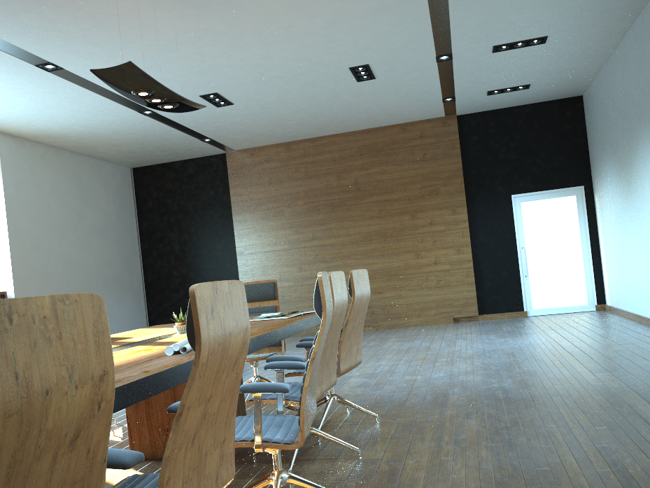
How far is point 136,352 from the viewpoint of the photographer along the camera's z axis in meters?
3.34

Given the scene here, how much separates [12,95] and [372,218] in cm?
623

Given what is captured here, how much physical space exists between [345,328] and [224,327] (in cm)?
244

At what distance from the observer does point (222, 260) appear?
1224 centimetres

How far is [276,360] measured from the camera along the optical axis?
11.2 ft

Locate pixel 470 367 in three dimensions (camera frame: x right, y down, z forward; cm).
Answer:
(150, 127, 634)

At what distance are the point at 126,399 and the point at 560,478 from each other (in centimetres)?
211

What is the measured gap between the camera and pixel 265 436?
2731 millimetres

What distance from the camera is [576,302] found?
10.8 metres

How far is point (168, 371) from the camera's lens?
248 cm

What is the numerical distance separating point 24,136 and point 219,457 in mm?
8858

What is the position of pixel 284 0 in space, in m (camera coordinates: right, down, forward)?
(-0.38, -2.28, 5.92)

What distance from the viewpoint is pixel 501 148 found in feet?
36.5

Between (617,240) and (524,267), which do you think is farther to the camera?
(524,267)

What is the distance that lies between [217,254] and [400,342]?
185 inches

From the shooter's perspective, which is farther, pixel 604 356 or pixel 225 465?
pixel 604 356

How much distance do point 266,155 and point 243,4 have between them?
611 centimetres

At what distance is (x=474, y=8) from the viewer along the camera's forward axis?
6.61m

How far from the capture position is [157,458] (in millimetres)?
4089

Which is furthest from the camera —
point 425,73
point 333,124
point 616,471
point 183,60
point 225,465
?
point 333,124

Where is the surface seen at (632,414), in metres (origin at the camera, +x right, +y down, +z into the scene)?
(1.98, 1.10, 3.97)

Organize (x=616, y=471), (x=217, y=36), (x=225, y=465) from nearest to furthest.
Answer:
(x=225, y=465)
(x=616, y=471)
(x=217, y=36)

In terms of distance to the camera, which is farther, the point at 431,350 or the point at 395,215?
the point at 395,215
